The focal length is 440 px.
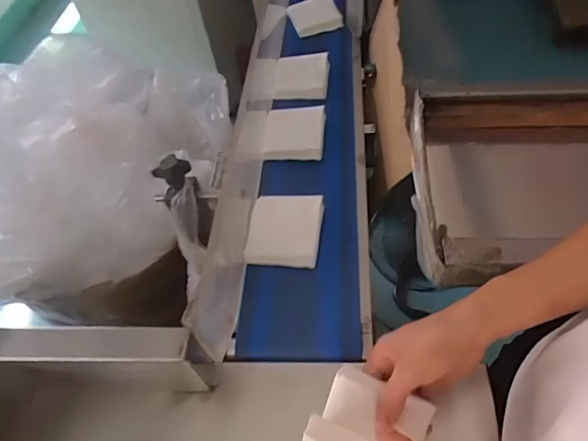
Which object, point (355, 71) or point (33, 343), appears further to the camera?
point (355, 71)

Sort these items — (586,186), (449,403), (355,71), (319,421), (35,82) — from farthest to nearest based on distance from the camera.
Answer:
(35,82)
(355,71)
(586,186)
(449,403)
(319,421)

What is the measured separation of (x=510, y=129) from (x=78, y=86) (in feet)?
2.806

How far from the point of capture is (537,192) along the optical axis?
0.684m

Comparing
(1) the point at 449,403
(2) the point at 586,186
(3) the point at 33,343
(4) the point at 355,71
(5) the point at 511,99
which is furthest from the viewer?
(4) the point at 355,71

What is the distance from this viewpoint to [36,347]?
43.4cm

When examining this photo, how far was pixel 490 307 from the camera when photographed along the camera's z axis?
0.377 metres

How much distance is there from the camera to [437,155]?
2.213 ft

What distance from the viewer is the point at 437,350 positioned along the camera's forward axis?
378 mm

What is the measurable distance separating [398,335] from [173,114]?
833mm

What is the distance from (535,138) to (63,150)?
31.29 inches

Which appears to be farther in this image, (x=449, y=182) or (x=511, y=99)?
(x=449, y=182)

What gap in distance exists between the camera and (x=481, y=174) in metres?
0.684

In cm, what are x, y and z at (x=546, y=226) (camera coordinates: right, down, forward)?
(41.5, 1.0, 70.4)

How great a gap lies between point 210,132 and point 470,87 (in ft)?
1.890

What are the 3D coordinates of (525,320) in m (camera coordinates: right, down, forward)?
(0.205, 0.088, 0.382)

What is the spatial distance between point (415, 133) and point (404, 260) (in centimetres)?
84.3

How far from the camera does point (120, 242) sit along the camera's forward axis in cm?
89.1

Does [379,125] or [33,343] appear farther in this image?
[379,125]

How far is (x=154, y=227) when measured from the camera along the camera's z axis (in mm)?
902

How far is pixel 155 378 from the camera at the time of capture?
488mm

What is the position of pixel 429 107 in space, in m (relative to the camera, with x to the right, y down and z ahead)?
(0.190, -0.159, 0.612)

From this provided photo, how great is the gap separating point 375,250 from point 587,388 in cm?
107.7
